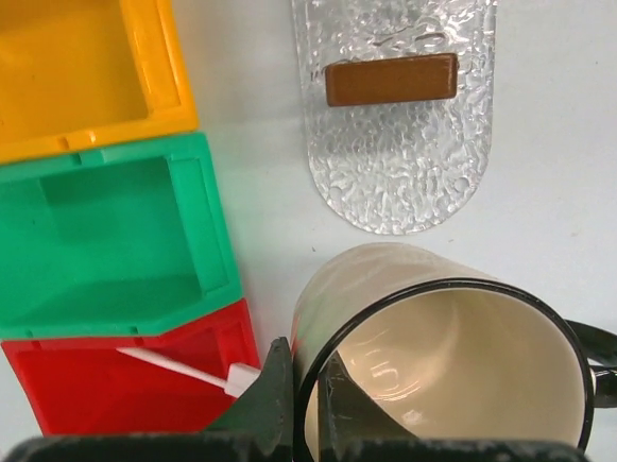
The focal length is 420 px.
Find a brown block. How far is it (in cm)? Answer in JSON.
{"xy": [428, 77], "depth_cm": 18.4}
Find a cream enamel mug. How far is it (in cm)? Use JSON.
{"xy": [466, 358], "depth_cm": 15.4}
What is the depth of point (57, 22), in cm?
28.8
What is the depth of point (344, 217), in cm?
30.9
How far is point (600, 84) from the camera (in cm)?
24.0
